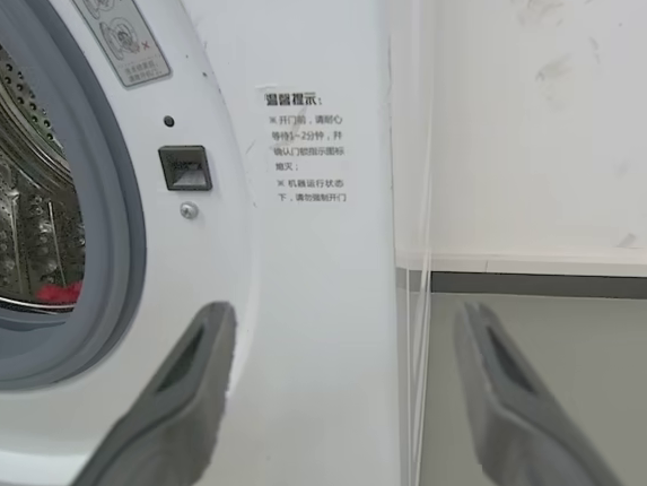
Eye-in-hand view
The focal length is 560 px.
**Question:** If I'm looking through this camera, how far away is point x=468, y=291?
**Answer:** 0.94 m

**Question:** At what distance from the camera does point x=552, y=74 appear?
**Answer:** 0.74 m

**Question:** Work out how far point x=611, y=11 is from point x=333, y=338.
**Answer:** 0.63 m

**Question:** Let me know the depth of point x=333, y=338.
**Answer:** 0.28 m

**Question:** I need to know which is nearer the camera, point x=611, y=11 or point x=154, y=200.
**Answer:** point x=154, y=200

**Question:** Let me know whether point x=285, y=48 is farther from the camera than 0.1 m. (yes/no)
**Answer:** yes

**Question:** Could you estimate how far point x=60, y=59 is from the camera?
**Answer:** 0.25 m

